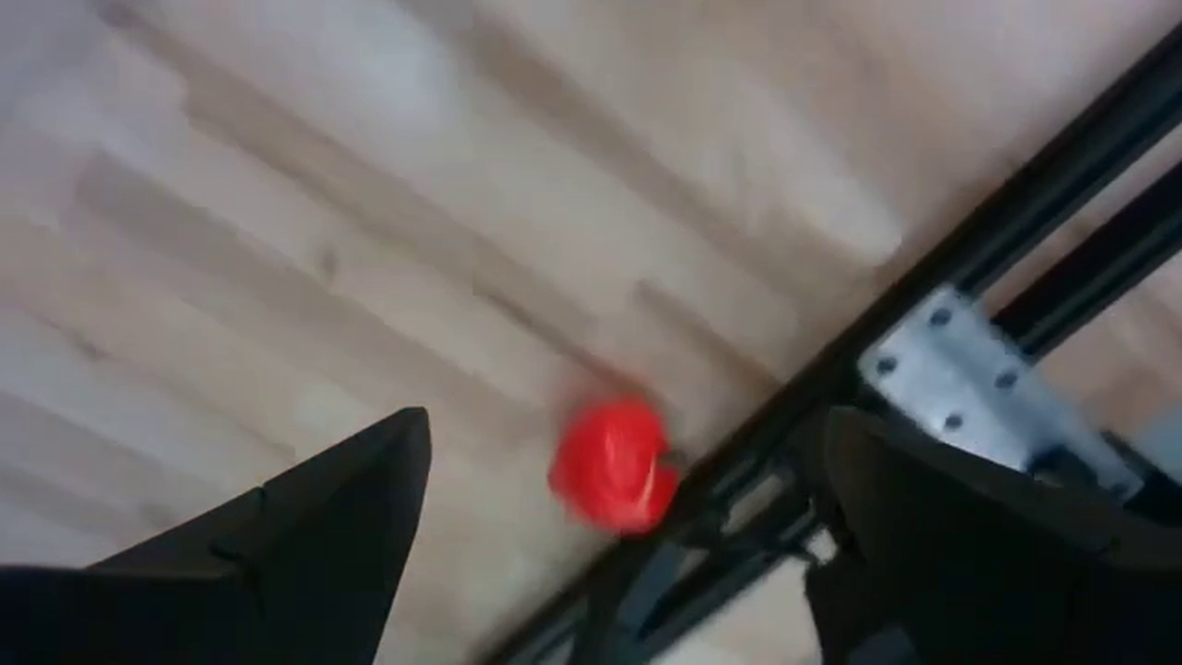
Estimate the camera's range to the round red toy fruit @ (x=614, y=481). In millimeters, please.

269 millimeters

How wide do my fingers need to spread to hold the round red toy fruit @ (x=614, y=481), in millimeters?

59 millimeters

